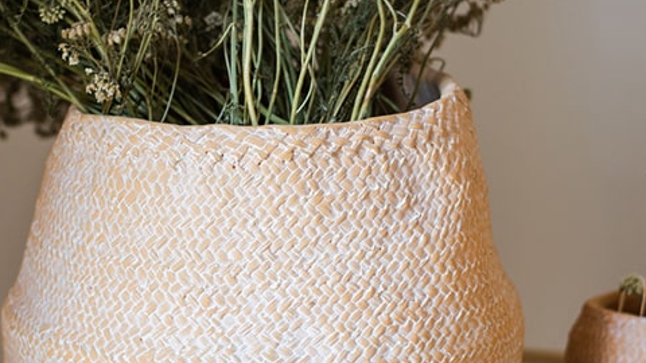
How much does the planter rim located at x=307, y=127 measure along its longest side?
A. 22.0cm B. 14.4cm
A

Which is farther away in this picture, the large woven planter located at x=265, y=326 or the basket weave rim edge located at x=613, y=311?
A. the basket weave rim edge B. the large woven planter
A

